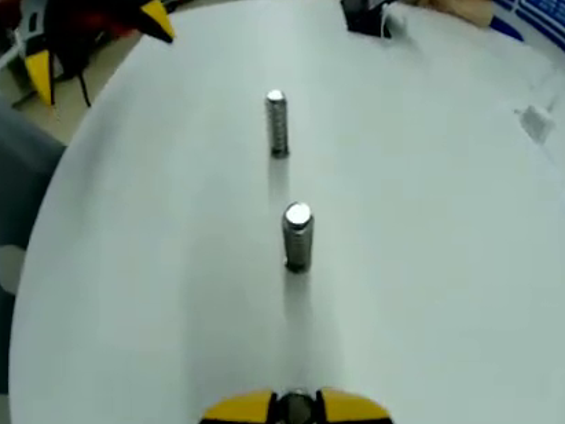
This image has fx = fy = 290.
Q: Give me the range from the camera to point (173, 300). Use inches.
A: 6.7 inches
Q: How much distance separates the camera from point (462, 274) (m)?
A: 0.169 metres
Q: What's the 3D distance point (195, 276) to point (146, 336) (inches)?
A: 2.0 inches
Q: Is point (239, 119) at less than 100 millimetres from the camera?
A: No
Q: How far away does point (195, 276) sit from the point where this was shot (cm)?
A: 17.8 centimetres
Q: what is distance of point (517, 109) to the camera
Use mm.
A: 296 millimetres
